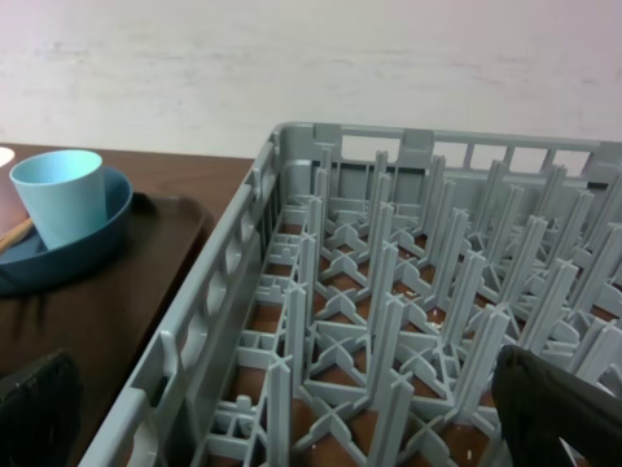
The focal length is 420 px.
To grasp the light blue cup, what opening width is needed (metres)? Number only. 0.07
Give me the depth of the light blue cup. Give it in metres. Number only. 0.35
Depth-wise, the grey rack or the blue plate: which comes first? grey rack
